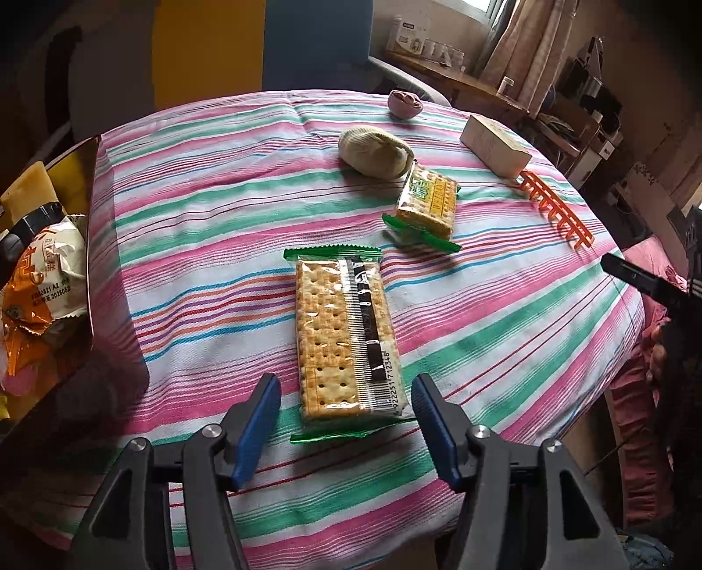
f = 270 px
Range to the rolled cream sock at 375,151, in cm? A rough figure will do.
20 cm
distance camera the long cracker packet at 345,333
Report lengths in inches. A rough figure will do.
5 in
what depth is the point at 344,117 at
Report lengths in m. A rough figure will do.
0.30 m
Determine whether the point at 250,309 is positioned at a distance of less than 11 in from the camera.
yes
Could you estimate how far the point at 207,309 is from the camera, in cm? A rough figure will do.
14 cm
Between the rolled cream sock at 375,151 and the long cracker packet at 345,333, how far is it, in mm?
164 mm
